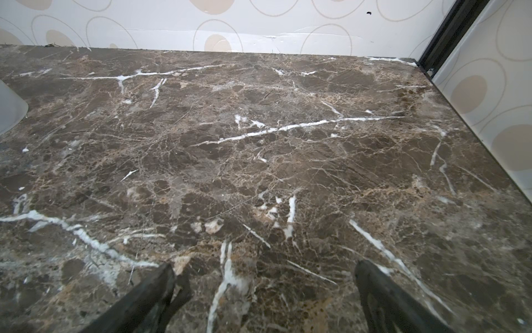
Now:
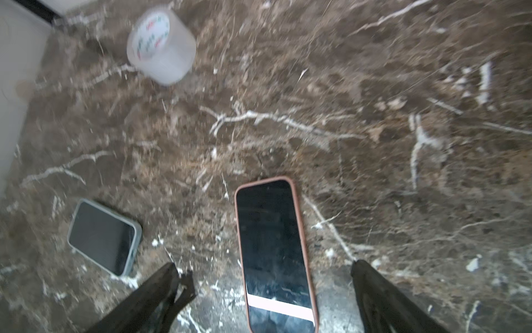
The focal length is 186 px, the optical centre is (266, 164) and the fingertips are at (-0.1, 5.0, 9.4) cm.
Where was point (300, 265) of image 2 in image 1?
out of view
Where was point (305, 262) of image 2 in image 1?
out of view
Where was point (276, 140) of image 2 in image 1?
[45, 262]
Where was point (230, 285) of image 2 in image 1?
out of view
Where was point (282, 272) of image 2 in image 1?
out of view
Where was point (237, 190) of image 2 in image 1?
out of view
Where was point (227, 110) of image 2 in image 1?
[4, 203]
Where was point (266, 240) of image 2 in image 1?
out of view
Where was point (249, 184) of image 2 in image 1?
out of view
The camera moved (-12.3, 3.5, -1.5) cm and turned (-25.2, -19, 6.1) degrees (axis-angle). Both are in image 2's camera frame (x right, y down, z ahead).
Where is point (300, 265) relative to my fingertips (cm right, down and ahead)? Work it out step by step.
Same point in image 1: out of view, so can't triangulate
Depth ≈ 19.0 cm
Right of the camera ≈ 3.5 cm
Down from the camera ≈ 9.6 cm
From the fingertips = (right, down, depth) - fingertips = (3.5, 9.6, 19.0) - (-0.1, 5.0, 9.4) = (3.6, 4.6, 9.6) cm
If I closed now, would that point be between the fingertips? no
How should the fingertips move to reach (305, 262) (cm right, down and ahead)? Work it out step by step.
Same point in image 1: out of view, so can't triangulate
Depth ≈ 18.9 cm
Right of the camera ≈ 4.0 cm
Down from the camera ≈ 9.2 cm
From the fingertips = (right, down, depth) - fingertips = (4.0, 9.2, 18.9) - (-0.1, 5.0, 9.4) = (4.1, 4.2, 9.5) cm
If I closed now, would that point be between the fingertips? no
